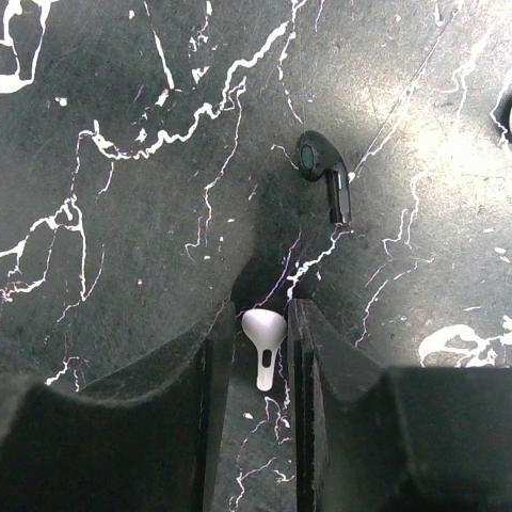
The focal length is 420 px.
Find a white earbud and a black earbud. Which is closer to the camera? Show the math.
White earbud: pixel (265, 325), depth ≈ 14.6 cm
Black earbud: pixel (319, 159), depth ≈ 12.5 cm
Depths: 12.5 < 14.6
Closer to the camera: black earbud
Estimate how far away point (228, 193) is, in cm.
14.7
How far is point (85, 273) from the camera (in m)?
0.164
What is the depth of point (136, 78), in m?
0.143
